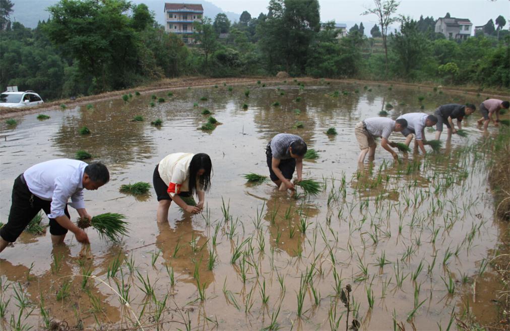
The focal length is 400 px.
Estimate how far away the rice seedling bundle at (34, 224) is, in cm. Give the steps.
Opposite edges: (42, 213), (25, 232)
Real size ≈ 26.4 cm
Size in the image = √((42 - 25)² + (232 - 213)²) = 25 px
Distance from the camera = focal length × real size / size in the image = 400 × 26.4 / 25 = 422.4 cm
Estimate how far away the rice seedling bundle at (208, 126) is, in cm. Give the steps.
Opposite edges: (200, 127), (216, 126)
Real size ≈ 41.6 cm
Size in the image = √((216 - 200)² + (127 - 126)²) = 16 px
Distance from the camera = focal length × real size / size in the image = 400 × 41.6 / 16 = 1040.0 cm
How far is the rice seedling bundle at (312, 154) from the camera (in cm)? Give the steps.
Opposite edges: (304, 157), (318, 157)
Real size ≈ 27.1 cm
Size in the image = 318 - 304 = 14 px
Distance from the camera = focal length × real size / size in the image = 400 × 27.1 / 14 = 774.3 cm
